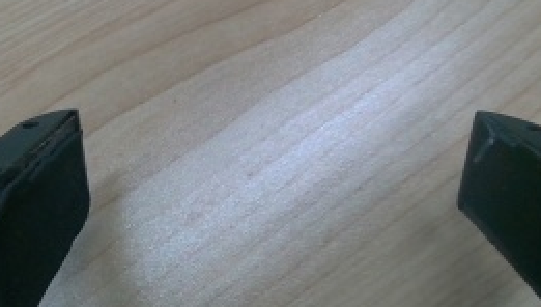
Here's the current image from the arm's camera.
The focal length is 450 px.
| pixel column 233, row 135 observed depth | 4.6 inches |
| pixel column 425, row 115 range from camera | 4.8 inches |
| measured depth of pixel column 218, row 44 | 5.0 inches |
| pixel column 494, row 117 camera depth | 3.6 inches |
